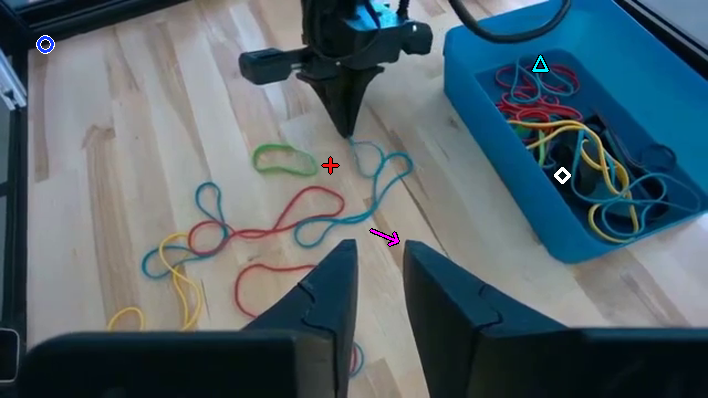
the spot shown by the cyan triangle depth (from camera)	424 millimetres
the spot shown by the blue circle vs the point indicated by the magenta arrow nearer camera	the point indicated by the magenta arrow
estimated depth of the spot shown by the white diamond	327 millimetres
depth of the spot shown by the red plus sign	373 millimetres
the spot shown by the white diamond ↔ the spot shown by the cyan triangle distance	171 millimetres
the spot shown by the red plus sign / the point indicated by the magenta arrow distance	107 millimetres
